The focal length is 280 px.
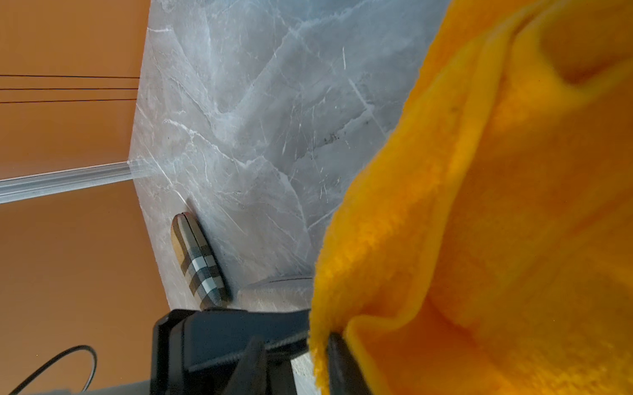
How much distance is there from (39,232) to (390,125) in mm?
952

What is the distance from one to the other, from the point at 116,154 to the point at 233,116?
69.1 centimetres

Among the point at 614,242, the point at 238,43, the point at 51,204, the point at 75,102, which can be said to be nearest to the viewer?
the point at 614,242

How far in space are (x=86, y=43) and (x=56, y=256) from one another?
1.862ft

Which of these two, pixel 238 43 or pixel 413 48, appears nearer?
pixel 413 48

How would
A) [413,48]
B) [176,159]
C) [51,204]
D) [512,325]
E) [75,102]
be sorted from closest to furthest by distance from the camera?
[512,325]
[413,48]
[176,159]
[75,102]
[51,204]

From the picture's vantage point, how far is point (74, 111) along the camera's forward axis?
553 millimetres

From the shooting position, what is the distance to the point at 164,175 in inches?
20.80

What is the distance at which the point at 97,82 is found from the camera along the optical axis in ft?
1.673

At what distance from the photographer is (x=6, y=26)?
0.357m

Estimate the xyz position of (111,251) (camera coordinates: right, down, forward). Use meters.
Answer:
(-0.594, 0.145, 0.780)

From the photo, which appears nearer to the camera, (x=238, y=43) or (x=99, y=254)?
(x=238, y=43)

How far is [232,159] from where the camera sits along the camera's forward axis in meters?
0.303

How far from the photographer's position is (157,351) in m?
0.131

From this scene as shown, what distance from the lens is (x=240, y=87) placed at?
26.2 cm

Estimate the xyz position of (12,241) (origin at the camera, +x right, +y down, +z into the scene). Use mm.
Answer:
(-770, 105, 664)

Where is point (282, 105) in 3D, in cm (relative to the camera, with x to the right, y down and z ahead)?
(-2.8, -6.8, 22.3)

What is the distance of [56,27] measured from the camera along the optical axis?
1.272 feet

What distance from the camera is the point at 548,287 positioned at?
9.5 cm

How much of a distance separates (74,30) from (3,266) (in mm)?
613

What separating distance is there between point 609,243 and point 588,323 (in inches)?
0.92

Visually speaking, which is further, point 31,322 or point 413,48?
point 31,322

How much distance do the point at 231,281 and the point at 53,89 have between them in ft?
1.577
